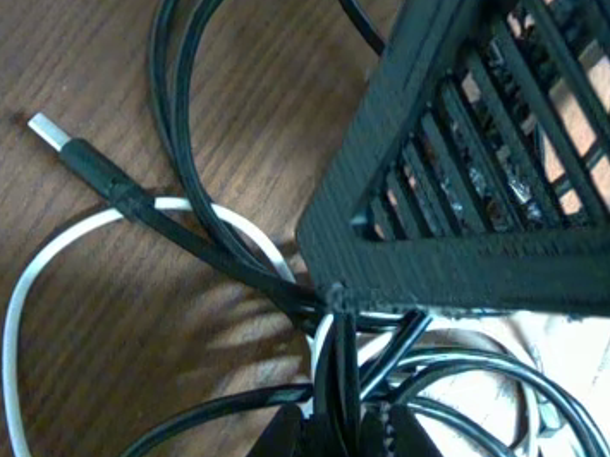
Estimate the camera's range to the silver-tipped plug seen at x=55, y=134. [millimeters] Close to 155 millimeters.
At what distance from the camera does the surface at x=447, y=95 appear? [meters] Around 0.070 meters.
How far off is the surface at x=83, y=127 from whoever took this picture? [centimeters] Somewhere near 16.0 centimeters.
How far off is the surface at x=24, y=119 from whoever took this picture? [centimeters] Maybe 15.8 centimeters.
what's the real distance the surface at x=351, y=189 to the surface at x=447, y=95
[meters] Best guess: 0.021 meters.
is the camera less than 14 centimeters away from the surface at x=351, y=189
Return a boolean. true
